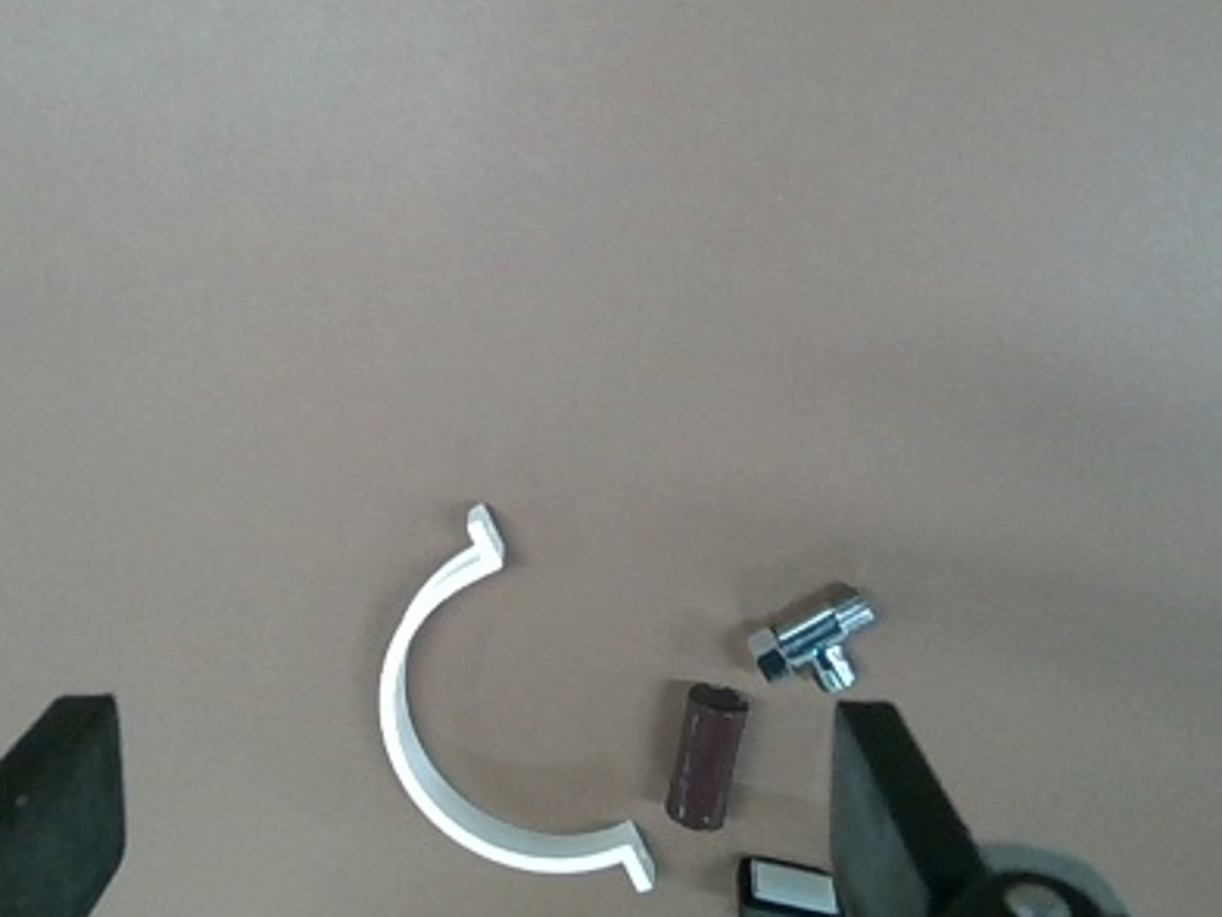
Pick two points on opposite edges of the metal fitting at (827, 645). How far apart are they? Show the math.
True size ≈ 5.7 cm
Endpoints: (767, 677), (875, 621)
Size in pixels = √((875 − 767)² + (677 − 621)²) = 122 px
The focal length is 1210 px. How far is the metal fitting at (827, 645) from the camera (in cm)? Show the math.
Depth = focal length × true size ÷ size in pixels = 1210 × 5.7 ÷ 122 = 56.5 cm
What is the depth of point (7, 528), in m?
0.60
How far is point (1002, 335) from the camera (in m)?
0.56
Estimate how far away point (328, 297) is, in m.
0.58
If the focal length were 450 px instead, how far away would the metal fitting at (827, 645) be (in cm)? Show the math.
Depth = focal length × true size ÷ size in pixels = 450 × 5.7 ÷ 122 = 21.0 cm
